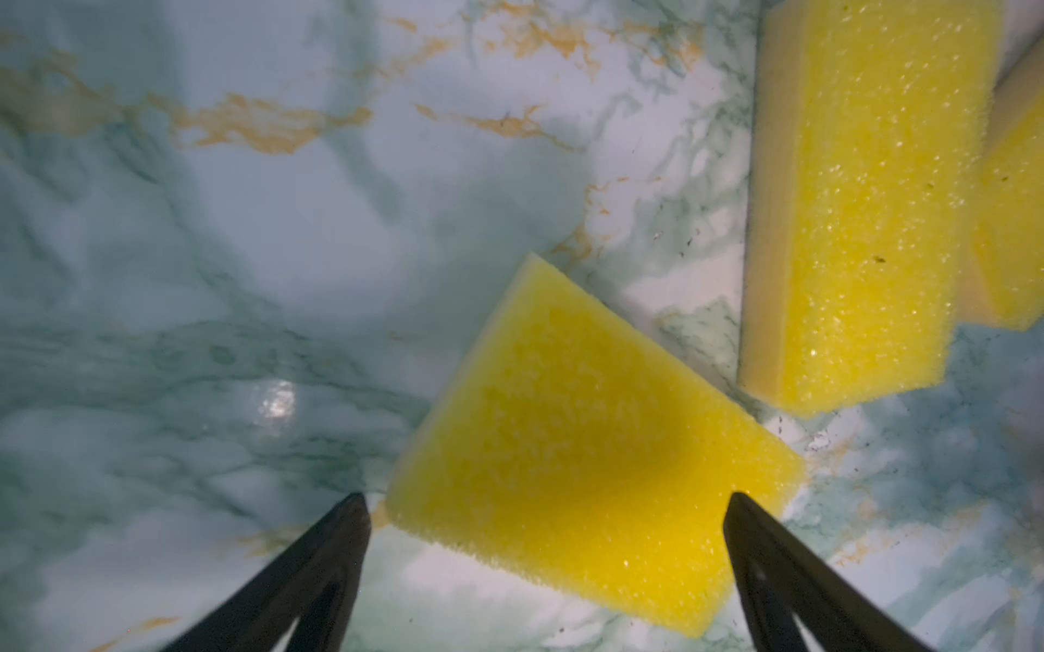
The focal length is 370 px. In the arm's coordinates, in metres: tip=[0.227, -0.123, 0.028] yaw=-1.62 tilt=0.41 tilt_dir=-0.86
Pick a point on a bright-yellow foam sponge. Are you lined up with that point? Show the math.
Bright-yellow foam sponge: at (582, 456)
Spot straight below the gripper: (541, 513)
Error right in the image ≈ 0.011 m
Error up in the image ≈ 0.014 m
Image right, in the arm's axes = (cos(yaw), sin(yaw)) = (cos(-1.62), sin(-1.62)) = (-0.049, -0.999)
Image up, in the arm's axes = (-sin(yaw), cos(yaw)) = (0.999, -0.049)
Move = error right · image right + error up · image up = 0.011 · (-0.049, -0.999) + 0.014 · (0.999, -0.049) = (0.013, -0.012) m
Goal = tip + move = (0.227, -0.123) + (0.013, -0.012) = (0.240, -0.135) m
Length of the move = √(0.013² + (-0.012)²) = 0.018 m
Lined up (within 0.02 m)? 0.018 < 0.02, so yes
